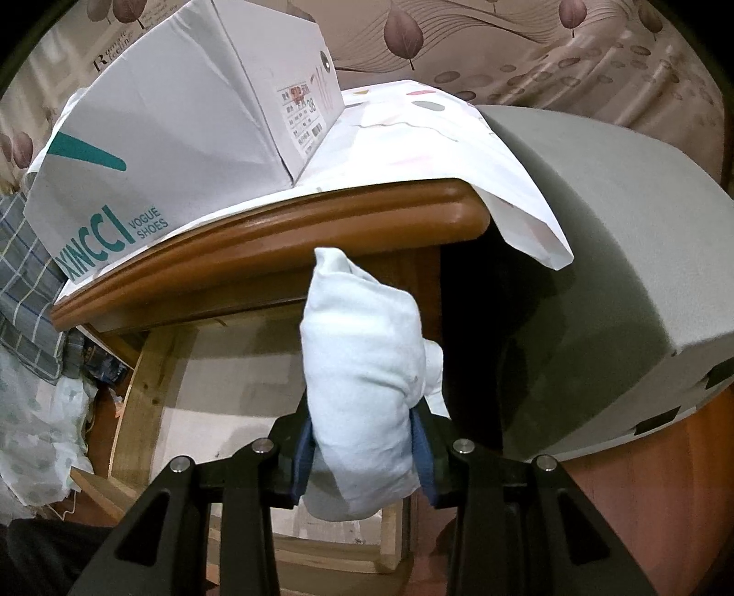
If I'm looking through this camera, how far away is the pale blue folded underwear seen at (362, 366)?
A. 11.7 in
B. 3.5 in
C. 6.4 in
B. 3.5 in
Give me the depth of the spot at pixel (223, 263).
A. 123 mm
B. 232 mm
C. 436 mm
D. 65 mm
A. 123 mm
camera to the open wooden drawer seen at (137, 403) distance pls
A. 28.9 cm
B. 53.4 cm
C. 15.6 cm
A. 28.9 cm
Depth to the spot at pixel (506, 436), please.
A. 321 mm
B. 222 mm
A. 321 mm
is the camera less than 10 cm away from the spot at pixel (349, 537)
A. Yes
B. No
B. No
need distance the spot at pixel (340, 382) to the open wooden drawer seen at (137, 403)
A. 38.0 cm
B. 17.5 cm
A. 38.0 cm
